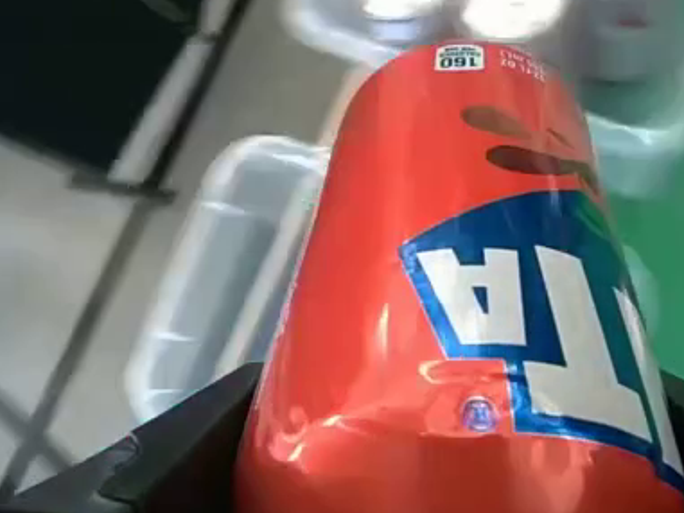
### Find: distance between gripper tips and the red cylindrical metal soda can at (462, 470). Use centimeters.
It measures 4.7 cm.

